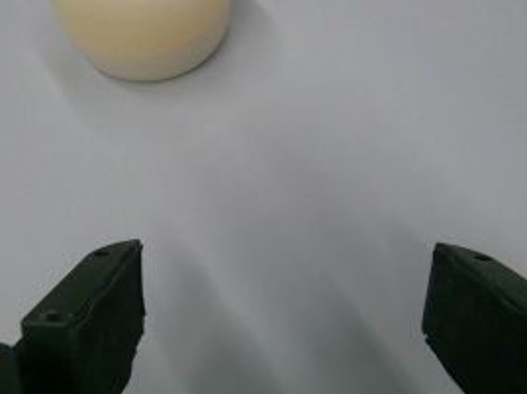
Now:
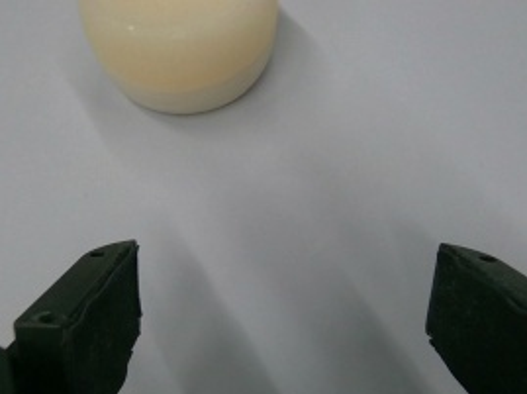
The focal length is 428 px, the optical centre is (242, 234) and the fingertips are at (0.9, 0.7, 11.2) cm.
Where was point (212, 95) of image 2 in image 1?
[173, 60]
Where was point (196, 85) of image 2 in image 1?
[157, 50]
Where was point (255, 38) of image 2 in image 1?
[211, 4]
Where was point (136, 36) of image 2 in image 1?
[98, 2]
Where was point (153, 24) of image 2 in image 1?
out of view
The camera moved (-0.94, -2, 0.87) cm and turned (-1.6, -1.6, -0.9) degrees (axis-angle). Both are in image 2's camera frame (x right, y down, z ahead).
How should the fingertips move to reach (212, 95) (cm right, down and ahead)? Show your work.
Same point in image 1: (173, 60)
Lens distortion: small
Corrected for the turn = (173, 60) rotated by (1.6, 1.6, 0.9) degrees = (187, 46)
Disparity in y = 46 - 95 = -49 px
Pixels from centre = 46 - 234 = -188 px
Depth = (focal length · move down - pixels from centre · move ahead) / disparity = (428 · (-2) - (-188) · 0.87) / (-49) = (-856 - (-163.56)) / (-49) = -692.44 / (-49) = 14.1 cm
Right of the camera = (x - centre x) · depth / focal length = (212 - 242) · 14.1 / 428 = -1.0 cm
Down from the camera = (y - centre y) · depth / focal length = (95 - 234) · 14.1 / 428 = -4.6 cm
Offset = (right, down, depth) - fingertips = (-1.0, -4.6, 14.1) - (0.9, 0.7, 11.2) = (-1.9, -5.3, 2.9) cm
Would the fingertips close on that exact spot? no
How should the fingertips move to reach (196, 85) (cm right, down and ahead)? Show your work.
Same point in image 1: (157, 50)
Lens distortion: small
Corrected for the turn = (157, 50) rotated by (1.6, 1.6, 0.9) degrees = (171, 35)
Disparity in y = 35 - 85 = -50 px
Pixels from centre = 35 - 234 = -199 px
Depth = (focal length · move down - pixels from centre · move ahead) / disparity = (428 · (-2) - (-199) · 0.87) / (-50) = (-856 - (-173.13)) / (-50) = -682.87 / (-50) = 13.7 cm
Right of the camera = (x - centre x) · depth / focal length = (196 - 242) · 13.7 / 428 = -1.5 cm
Down from the camera = (y - centre y) · depth / focal length = (85 - 234) · 13.7 / 428 = -4.8 cm
Offset = (right, down, depth) - fingertips = (-1.5, -4.8, 13.7) - (0.9, 0.7, 11.2) = (-2.4, -5.5, 2.5) cm
Would the fingertips close on that exact spot? no
